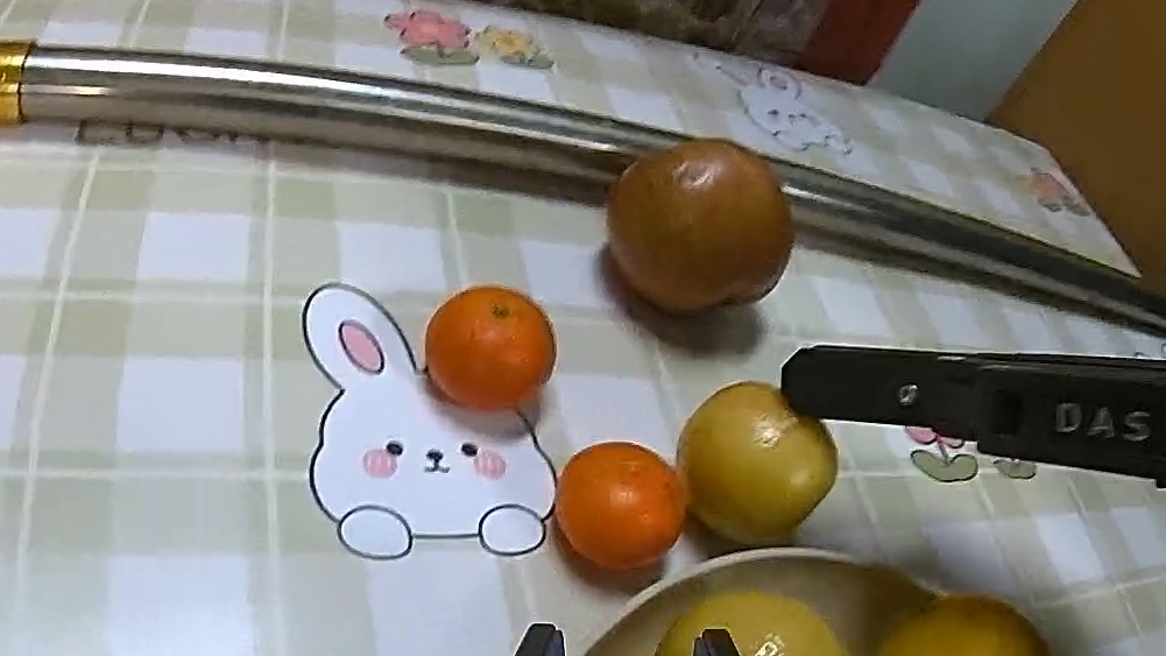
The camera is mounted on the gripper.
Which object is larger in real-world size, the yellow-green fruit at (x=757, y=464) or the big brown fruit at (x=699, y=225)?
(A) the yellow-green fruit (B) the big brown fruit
B

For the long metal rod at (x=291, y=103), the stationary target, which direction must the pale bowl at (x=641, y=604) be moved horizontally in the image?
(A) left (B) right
A

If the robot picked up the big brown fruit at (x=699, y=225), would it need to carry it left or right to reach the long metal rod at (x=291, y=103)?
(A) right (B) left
B

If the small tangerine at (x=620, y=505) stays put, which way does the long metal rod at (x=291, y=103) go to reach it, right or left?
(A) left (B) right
B

